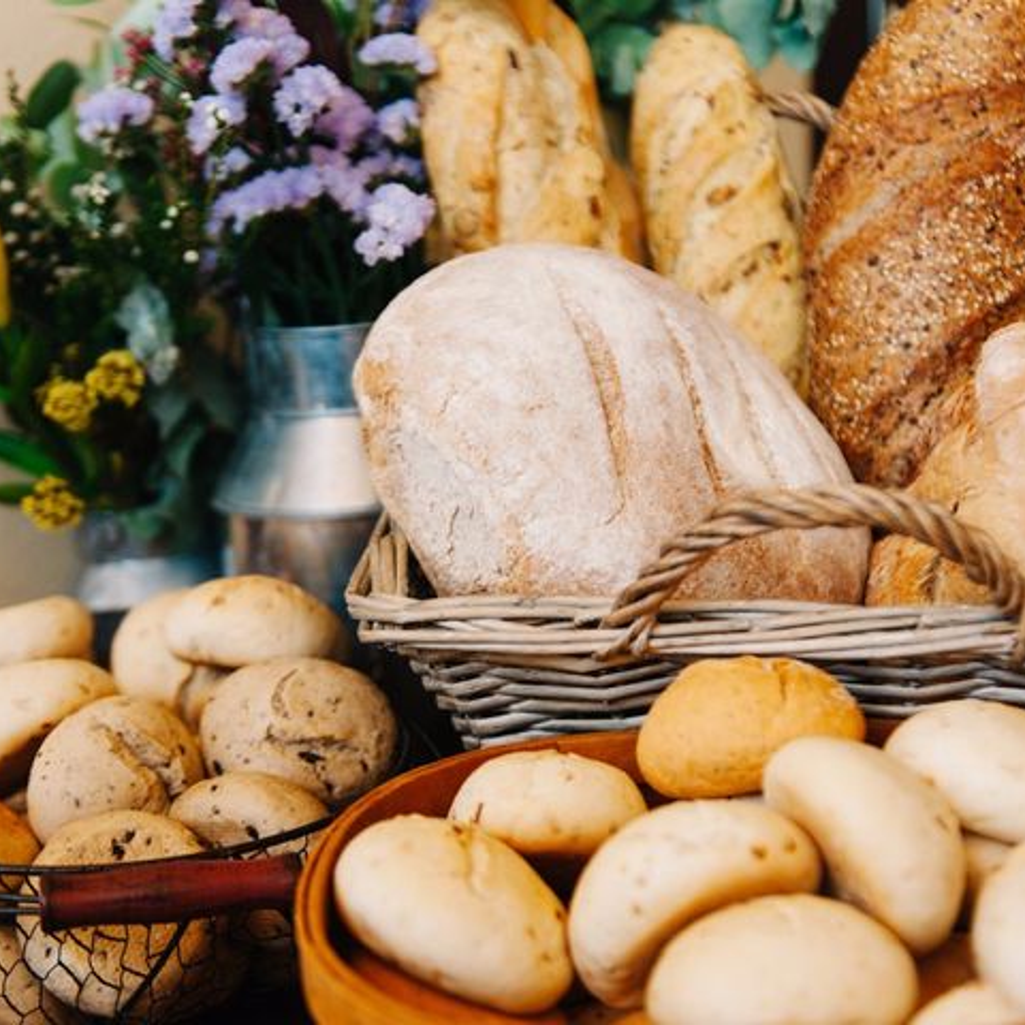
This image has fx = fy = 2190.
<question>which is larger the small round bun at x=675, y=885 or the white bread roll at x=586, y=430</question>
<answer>the white bread roll</answer>
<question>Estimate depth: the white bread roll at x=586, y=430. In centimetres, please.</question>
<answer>approx. 116.2 centimeters</answer>
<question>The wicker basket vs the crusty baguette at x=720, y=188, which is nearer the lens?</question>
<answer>the wicker basket</answer>
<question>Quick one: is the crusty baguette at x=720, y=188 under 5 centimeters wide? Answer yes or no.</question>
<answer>no</answer>
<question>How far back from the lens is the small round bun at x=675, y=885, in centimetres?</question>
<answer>approx. 88.5 centimeters</answer>
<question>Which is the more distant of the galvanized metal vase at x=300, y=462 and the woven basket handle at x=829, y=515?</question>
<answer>the galvanized metal vase</answer>
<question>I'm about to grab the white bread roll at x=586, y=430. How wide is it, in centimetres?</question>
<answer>approx. 18.5 centimeters</answer>
